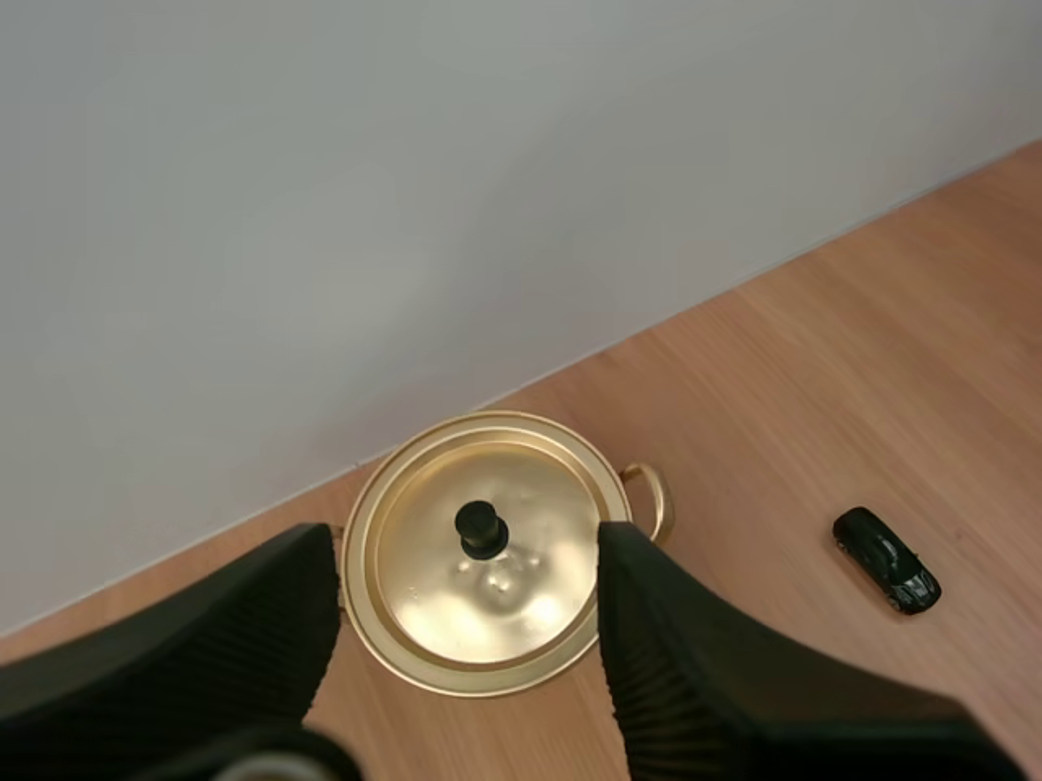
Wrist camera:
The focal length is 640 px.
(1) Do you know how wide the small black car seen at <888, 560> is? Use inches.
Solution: Somewhere near 1.1 inches.
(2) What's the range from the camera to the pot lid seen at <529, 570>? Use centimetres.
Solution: Roughly 34.7 centimetres.
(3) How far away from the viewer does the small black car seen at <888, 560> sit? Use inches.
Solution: It's about 14.8 inches away.
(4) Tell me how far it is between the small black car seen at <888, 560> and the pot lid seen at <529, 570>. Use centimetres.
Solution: 21.6 centimetres
